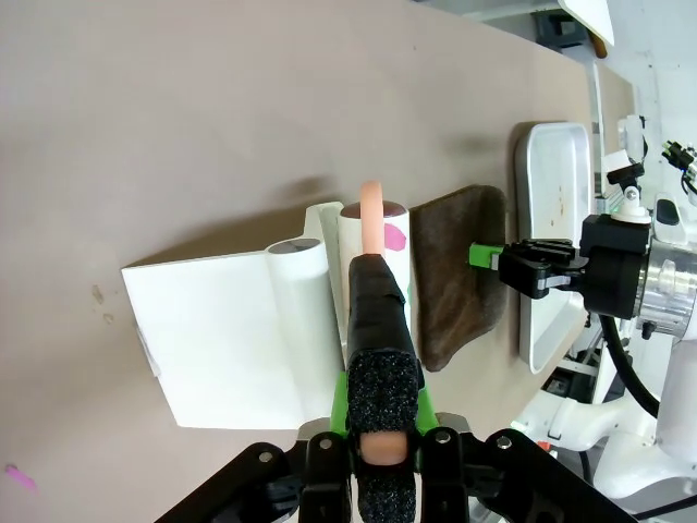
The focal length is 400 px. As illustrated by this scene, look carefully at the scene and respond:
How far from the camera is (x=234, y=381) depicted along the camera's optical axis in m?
0.195

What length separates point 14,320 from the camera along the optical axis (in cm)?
14.6

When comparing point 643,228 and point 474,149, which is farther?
point 474,149

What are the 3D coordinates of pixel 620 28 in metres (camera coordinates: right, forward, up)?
(2.253, 2.286, 1.981)

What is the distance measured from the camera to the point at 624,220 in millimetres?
283

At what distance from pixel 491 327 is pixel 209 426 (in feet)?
1.112

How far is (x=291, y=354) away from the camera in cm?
17.5

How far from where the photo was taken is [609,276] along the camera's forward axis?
0.282m

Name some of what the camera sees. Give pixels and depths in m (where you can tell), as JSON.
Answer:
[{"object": "handle", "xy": [373, 211]}, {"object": "stand", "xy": [228, 338], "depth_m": 0.186}]

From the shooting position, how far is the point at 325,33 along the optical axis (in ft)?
0.796

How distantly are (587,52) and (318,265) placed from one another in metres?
3.500

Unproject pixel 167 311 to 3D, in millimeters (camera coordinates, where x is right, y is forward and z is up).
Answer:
(-93, 187, -22)

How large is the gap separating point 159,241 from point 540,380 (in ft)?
2.225

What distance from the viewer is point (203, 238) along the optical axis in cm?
21.4

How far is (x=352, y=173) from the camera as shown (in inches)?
11.02

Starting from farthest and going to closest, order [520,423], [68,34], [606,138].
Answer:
[606,138]
[520,423]
[68,34]

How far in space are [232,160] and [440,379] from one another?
0.308 m

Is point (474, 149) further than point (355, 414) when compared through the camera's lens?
Yes
